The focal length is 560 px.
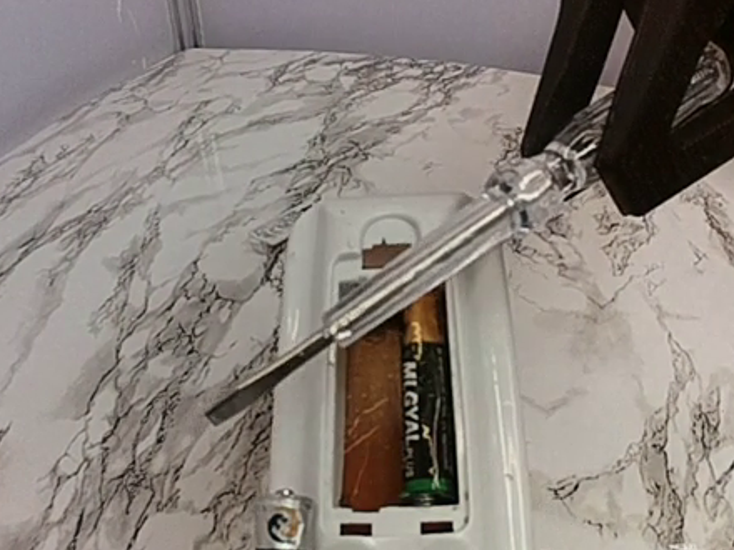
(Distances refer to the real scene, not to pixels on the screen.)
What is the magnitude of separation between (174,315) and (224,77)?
401 millimetres

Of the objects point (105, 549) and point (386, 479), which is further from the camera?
point (105, 549)

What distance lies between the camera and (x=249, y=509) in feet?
0.677

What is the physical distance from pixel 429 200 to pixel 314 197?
26.6 cm

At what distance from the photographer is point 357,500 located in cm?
9.4

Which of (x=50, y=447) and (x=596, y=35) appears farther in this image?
(x=50, y=447)

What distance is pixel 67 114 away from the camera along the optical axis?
1.886 feet

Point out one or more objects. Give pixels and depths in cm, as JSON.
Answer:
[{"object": "remote control", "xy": [489, 385], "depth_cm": 10.2}, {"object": "bench", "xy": [70, 302], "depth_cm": 31.2}]

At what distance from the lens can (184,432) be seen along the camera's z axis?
0.775ft

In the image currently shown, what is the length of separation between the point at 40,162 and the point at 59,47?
199 millimetres

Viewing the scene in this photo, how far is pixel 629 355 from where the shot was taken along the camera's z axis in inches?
10.05

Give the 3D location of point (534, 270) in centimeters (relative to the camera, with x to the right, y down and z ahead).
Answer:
(9.5, -0.3, 31.0)

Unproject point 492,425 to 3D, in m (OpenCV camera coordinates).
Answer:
(0.023, 0.027, 0.098)

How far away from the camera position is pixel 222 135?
1.566 ft

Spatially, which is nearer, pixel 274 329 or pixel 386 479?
pixel 386 479

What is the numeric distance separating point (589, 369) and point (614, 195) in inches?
7.19

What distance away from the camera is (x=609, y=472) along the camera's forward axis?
0.206m

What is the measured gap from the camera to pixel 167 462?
224 millimetres
